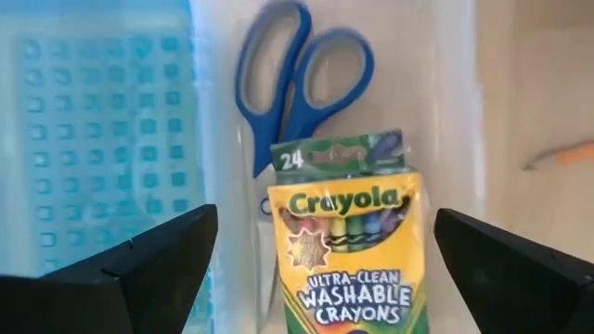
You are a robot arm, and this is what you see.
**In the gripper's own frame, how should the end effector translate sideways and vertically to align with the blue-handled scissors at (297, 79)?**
0.5 inches left, 1.8 inches up

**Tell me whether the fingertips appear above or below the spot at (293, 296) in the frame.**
Above

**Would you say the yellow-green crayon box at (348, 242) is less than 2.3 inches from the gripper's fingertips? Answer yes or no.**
Yes

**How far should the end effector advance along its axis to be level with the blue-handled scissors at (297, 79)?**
3.2 inches

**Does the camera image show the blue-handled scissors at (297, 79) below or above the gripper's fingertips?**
Above

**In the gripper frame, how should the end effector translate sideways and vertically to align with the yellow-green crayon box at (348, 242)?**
0.5 inches right, 1.0 inches down

